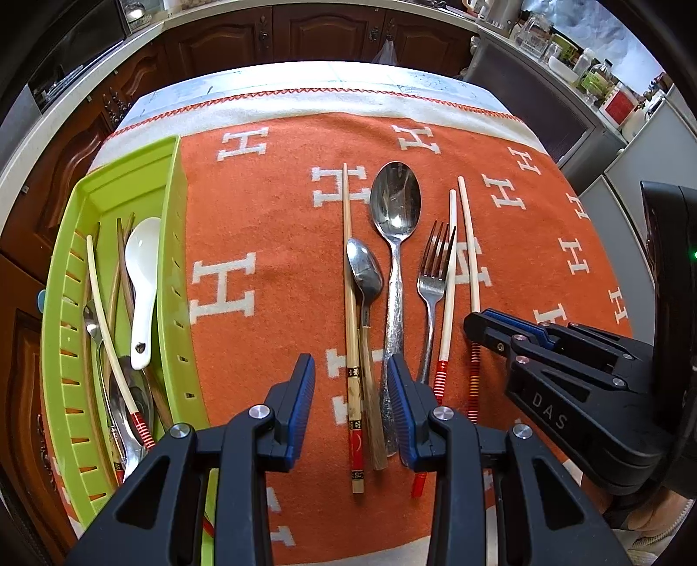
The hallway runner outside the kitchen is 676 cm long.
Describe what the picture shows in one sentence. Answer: Black gripper jaws with blue pads hover over an orange cloth patterned with white H shapes, where chopsticks, spoons and a fork lie beside a green slotted tray of more utensils in a kitchen.
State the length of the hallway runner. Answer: The hallway runner is 676 cm long.
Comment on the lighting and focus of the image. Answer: Evenly lit and mostly sharp.
Let me know the depth of the wooden chopstick seen at 349,278. Answer: It's 170 millimetres away.
Tell me how far it is between the green tray seen at 178,270 and the white spoon seen at 142,261. Answer: I'd say 36 millimetres.
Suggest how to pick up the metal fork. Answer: Grip it by the handle.
